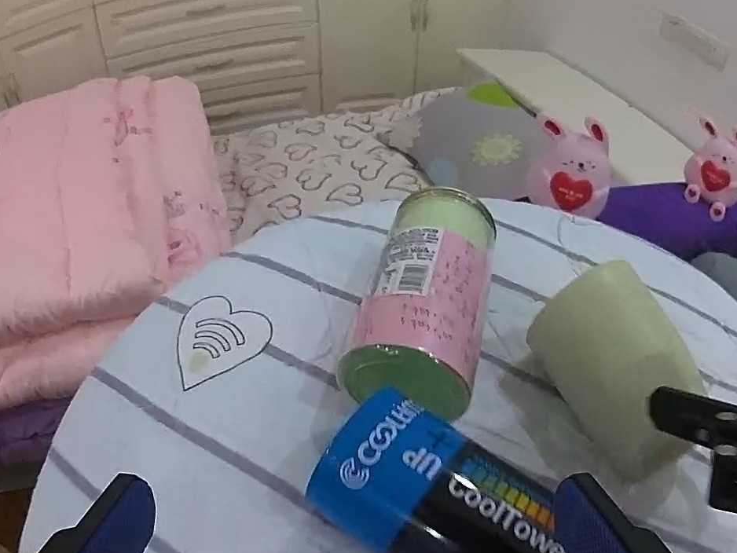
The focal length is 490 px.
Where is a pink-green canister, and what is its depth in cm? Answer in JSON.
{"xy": [424, 309], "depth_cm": 22.0}
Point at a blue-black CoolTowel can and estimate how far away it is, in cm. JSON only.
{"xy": [424, 496], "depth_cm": 16.8}
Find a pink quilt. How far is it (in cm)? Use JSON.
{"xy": [18, 241], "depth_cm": 61.9}
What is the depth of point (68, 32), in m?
1.208
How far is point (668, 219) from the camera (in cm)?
61.7
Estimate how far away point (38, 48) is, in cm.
119.9
